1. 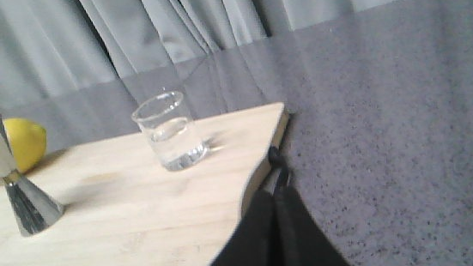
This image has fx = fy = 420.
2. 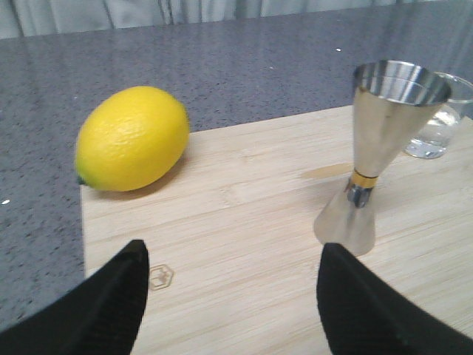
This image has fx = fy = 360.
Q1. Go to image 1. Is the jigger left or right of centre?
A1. left

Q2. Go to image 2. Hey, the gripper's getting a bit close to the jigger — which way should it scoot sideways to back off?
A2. left

